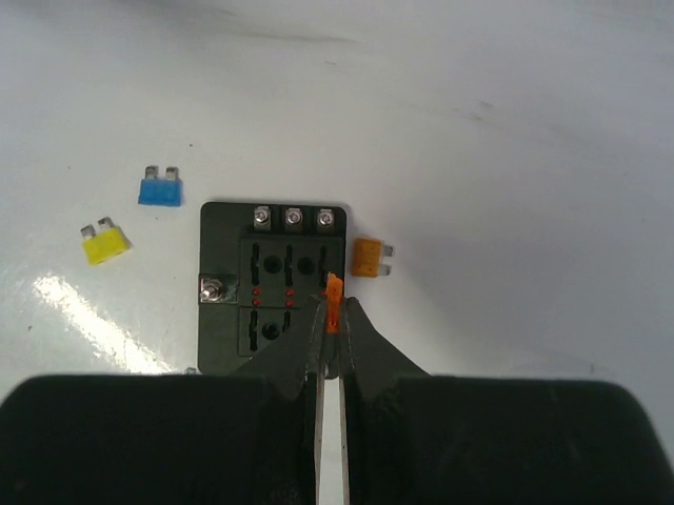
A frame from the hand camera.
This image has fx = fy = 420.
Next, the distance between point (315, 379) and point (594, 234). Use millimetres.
I get 188 mm.
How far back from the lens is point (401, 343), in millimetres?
Estimated at 208 mm.
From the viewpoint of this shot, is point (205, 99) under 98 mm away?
No
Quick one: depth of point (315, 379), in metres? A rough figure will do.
Maybe 0.08 m.
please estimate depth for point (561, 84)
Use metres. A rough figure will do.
The depth is 0.20 m.
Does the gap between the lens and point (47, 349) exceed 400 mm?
No
